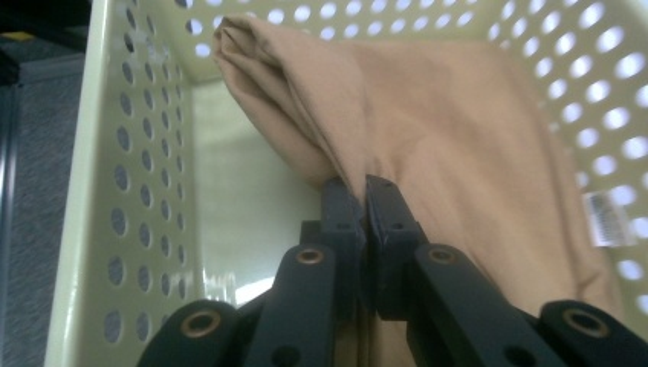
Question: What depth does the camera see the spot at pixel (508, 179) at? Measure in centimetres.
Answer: 16.0 cm

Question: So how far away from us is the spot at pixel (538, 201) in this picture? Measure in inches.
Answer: 6.2 in

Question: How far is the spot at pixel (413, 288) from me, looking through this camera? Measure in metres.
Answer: 0.072 m

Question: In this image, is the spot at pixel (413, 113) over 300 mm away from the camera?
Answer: no

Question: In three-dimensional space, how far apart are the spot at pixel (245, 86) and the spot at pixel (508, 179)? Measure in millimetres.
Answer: 129 mm

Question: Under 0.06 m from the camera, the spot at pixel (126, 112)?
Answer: no

